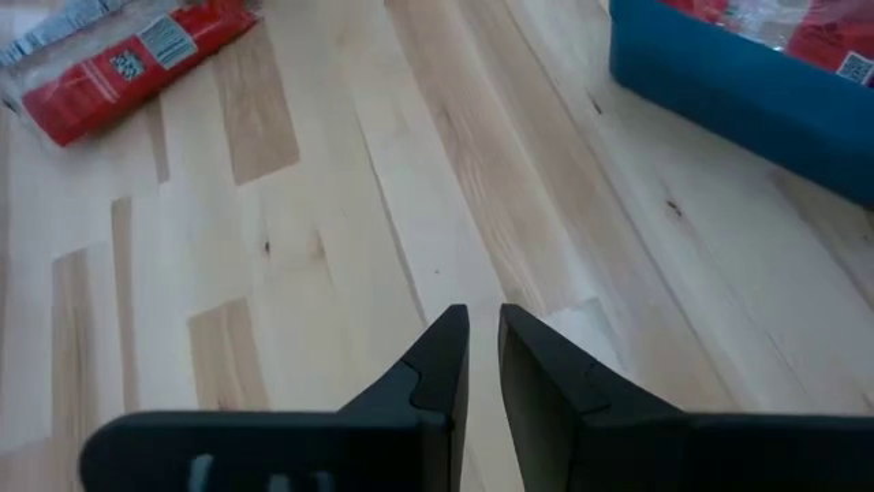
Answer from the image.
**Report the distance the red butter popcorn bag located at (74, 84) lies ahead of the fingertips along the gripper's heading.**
Approx. 22.8 cm.

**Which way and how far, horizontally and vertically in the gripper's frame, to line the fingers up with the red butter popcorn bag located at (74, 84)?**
Left by 26.9 cm; up by 5.7 cm.

